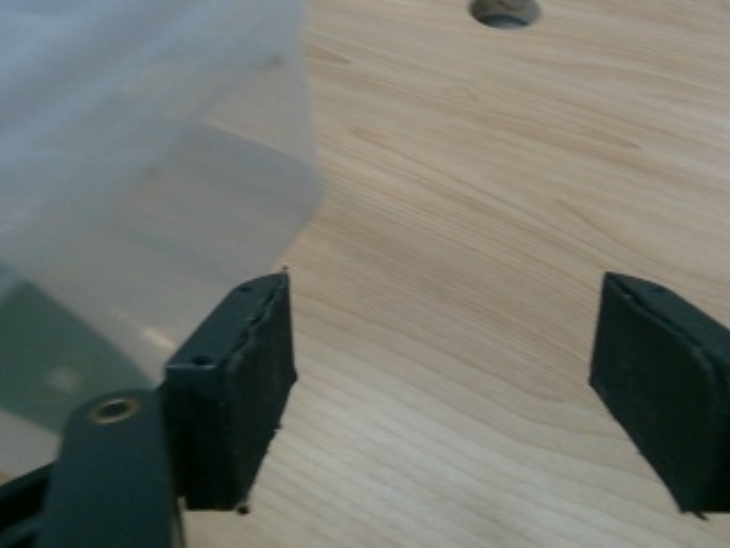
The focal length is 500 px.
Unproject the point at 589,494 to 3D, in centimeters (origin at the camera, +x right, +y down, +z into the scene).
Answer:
(7.6, 7.4, 16.1)

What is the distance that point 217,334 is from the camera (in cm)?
7.5

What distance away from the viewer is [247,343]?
0.247 feet

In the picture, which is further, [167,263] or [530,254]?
[530,254]

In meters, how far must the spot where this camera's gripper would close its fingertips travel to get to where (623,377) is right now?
0.04

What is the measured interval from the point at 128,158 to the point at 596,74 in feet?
0.88

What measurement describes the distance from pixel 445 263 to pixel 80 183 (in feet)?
0.46

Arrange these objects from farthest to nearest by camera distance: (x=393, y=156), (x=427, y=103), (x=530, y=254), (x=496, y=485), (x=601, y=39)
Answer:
1. (x=601, y=39)
2. (x=427, y=103)
3. (x=393, y=156)
4. (x=530, y=254)
5. (x=496, y=485)

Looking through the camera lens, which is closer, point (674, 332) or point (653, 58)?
point (674, 332)

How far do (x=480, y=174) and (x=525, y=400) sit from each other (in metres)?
0.12

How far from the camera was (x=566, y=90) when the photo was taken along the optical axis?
0.918 ft

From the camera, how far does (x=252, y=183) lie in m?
0.19

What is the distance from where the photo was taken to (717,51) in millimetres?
294

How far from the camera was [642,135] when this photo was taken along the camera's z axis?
25.5 centimetres

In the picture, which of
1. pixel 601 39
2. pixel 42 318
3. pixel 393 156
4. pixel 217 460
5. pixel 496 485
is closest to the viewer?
pixel 217 460

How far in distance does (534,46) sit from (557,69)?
0.03 m

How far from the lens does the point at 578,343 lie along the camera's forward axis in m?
0.19

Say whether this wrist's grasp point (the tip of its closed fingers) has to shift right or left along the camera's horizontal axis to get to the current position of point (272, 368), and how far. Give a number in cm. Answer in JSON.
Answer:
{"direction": "left", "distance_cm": 3.3}

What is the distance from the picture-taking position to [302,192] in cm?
22.4

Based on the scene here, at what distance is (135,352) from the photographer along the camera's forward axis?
0.563 ft

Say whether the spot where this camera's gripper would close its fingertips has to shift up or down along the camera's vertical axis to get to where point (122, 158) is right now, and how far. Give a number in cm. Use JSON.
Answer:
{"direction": "up", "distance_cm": 3.6}

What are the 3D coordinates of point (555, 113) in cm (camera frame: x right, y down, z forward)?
(10.7, -9.0, 26.9)

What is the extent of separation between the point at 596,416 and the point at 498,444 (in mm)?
38

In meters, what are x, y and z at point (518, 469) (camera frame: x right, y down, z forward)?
(0.053, 0.067, 0.167)

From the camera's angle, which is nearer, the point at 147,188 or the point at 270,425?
the point at 270,425

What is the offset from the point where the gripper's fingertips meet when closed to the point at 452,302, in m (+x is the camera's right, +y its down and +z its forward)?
(0.020, 0.006, 0.095)

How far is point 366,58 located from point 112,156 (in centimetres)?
21.7
